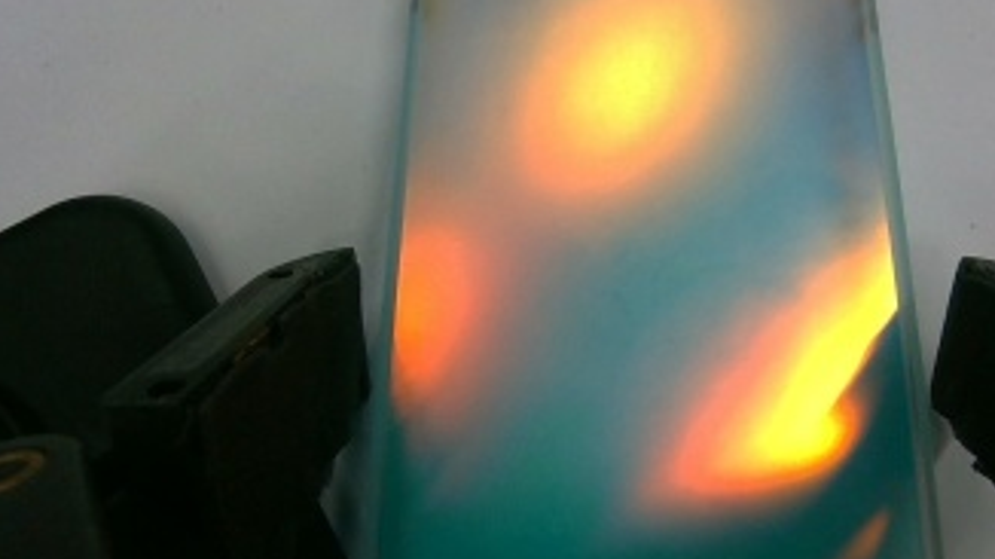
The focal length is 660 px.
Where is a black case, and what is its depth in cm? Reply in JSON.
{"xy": [62, 294], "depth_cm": 8.9}
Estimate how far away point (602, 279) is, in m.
0.101
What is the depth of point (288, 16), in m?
0.113
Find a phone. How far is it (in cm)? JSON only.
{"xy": [645, 294], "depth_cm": 10.1}
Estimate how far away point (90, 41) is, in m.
0.111
